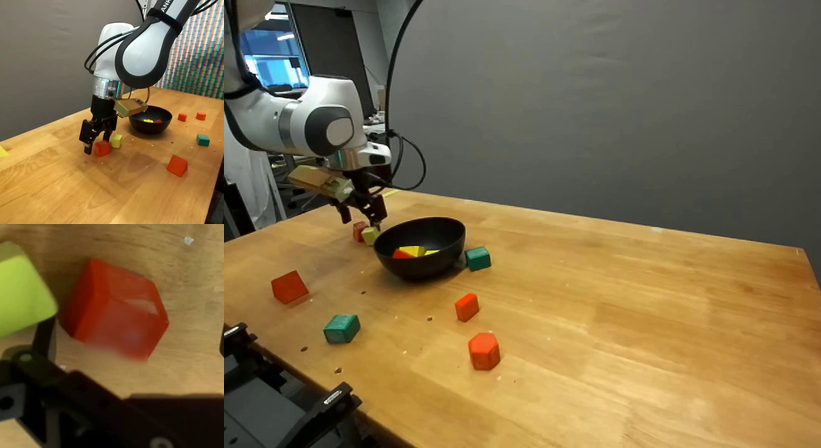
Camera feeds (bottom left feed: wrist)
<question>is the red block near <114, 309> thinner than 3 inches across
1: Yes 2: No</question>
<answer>1</answer>
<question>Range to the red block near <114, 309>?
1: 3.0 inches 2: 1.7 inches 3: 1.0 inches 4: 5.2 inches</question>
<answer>4</answer>
